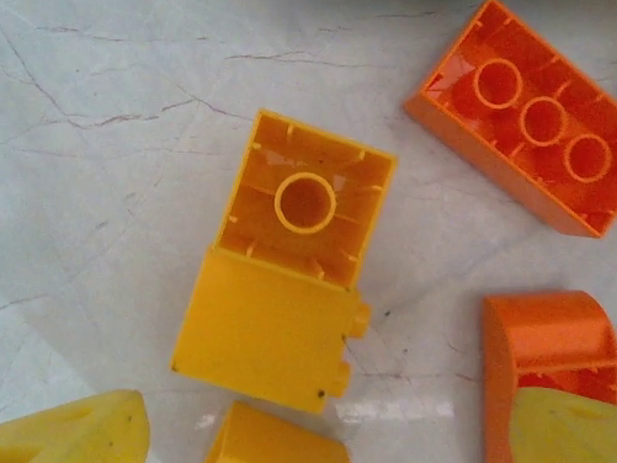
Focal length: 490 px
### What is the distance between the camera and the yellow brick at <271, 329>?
~112 mm.

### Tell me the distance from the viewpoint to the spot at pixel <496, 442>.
~141 mm.

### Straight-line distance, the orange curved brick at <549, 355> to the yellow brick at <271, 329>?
~78 mm.

